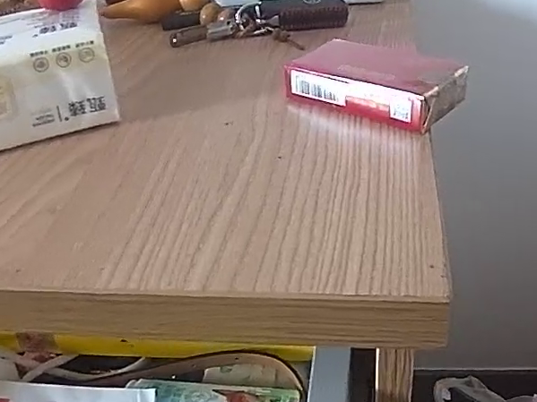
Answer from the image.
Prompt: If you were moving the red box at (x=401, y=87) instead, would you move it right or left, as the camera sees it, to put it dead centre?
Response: Left.

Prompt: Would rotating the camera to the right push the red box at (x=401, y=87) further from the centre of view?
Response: No.

